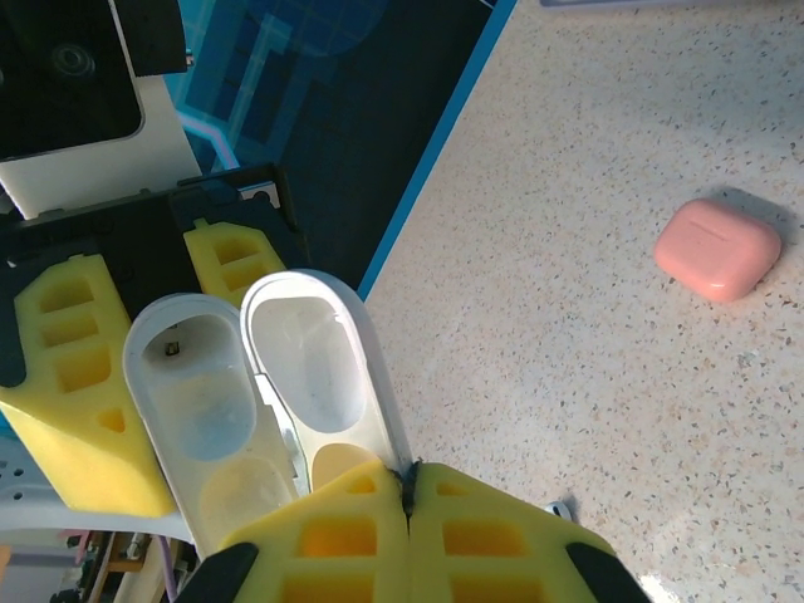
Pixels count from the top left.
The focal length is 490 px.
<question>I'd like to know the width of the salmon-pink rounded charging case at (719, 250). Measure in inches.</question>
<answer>2.2in</answer>
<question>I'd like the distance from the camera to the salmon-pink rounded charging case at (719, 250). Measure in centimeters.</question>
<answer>24.5cm</answer>
